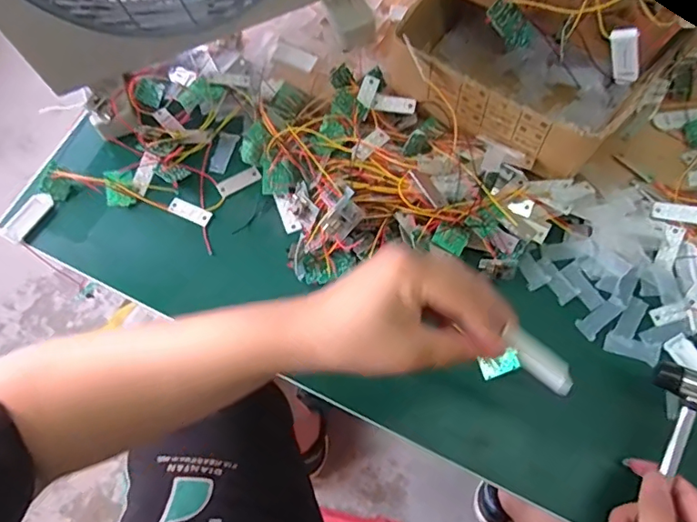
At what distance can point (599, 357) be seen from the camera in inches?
18.98

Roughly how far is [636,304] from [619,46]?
0.23 metres

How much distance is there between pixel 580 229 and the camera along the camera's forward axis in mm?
516

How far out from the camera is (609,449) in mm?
454

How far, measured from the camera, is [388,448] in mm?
1180

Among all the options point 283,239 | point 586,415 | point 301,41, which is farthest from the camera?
point 301,41

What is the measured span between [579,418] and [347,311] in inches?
10.54

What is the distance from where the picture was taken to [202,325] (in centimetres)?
36.3

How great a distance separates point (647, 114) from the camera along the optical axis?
0.56 m

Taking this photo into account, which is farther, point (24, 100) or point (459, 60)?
point (24, 100)

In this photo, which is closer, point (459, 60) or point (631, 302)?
point (631, 302)

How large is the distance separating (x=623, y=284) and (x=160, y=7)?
1.705ft

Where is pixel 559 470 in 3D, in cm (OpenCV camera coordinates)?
(18.1, 18.0, 44.6)

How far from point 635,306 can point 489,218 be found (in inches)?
6.35

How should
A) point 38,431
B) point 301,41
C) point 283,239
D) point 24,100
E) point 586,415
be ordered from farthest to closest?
point 24,100, point 301,41, point 283,239, point 586,415, point 38,431

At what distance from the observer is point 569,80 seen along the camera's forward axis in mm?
550

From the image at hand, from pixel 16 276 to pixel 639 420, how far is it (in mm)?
1397

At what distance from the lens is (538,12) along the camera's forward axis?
1.598 ft

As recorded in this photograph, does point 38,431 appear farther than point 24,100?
No

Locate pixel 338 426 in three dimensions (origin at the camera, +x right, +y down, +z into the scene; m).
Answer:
(-0.021, 0.376, 1.190)

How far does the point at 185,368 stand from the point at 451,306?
181mm

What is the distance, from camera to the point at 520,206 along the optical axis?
1.677ft

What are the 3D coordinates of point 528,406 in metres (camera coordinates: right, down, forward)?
(0.166, 0.135, 0.483)
